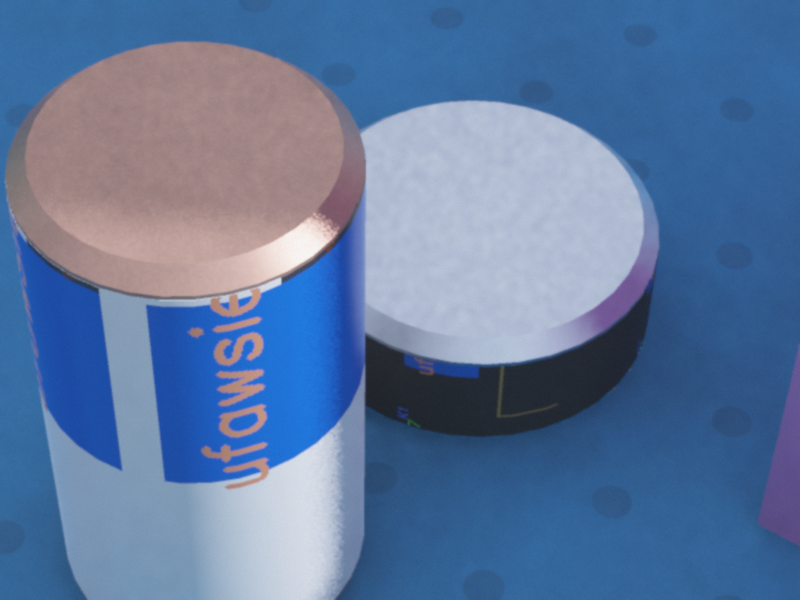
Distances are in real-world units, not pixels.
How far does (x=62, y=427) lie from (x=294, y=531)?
5.2 cm

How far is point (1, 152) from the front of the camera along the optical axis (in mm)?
569

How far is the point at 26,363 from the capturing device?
0.522m

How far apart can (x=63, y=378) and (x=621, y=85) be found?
230 millimetres

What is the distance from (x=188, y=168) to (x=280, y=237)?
24mm

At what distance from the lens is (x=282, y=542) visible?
1.446ft

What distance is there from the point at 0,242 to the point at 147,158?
0.162 meters

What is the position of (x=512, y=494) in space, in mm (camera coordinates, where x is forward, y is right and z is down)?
(498, 26, 44)

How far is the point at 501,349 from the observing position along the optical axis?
0.483 meters

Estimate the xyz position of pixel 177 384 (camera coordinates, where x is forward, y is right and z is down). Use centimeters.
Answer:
(39.6, -4.0, 1.5)

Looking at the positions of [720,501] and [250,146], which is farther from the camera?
[720,501]

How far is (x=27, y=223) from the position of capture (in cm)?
38.8

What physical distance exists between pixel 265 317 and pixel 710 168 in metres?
0.213

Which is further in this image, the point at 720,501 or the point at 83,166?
the point at 720,501

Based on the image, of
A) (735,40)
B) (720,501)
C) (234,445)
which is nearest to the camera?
(234,445)

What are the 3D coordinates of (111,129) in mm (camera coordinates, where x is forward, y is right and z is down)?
(400, -53, -31)

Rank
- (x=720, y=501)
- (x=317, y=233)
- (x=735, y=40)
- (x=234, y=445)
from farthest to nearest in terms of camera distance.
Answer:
(x=735, y=40) > (x=720, y=501) > (x=234, y=445) > (x=317, y=233)

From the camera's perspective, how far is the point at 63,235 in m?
0.383

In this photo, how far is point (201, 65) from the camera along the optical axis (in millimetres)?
412

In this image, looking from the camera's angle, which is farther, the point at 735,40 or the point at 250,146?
the point at 735,40

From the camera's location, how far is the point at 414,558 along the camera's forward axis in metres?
0.486

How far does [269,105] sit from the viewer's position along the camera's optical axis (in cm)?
40.5

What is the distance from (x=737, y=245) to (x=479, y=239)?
8.3 centimetres
